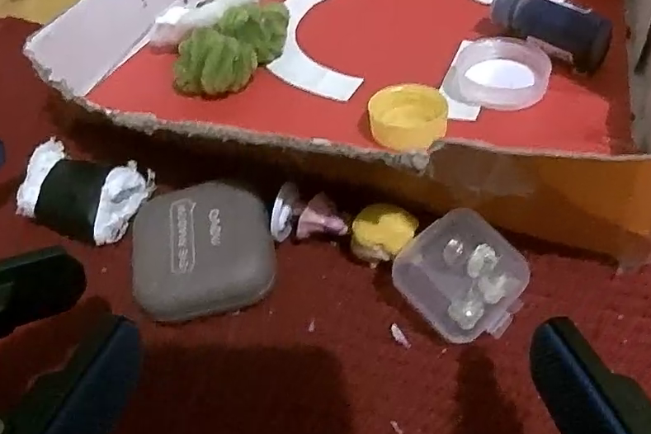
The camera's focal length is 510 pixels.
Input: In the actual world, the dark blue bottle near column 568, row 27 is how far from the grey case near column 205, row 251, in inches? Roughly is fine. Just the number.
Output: 7
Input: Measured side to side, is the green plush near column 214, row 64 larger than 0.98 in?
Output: yep
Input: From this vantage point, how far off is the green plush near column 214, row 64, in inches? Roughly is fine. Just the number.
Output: 8
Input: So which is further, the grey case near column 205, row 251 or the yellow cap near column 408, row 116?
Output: yellow cap
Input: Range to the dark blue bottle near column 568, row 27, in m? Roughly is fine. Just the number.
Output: 0.20
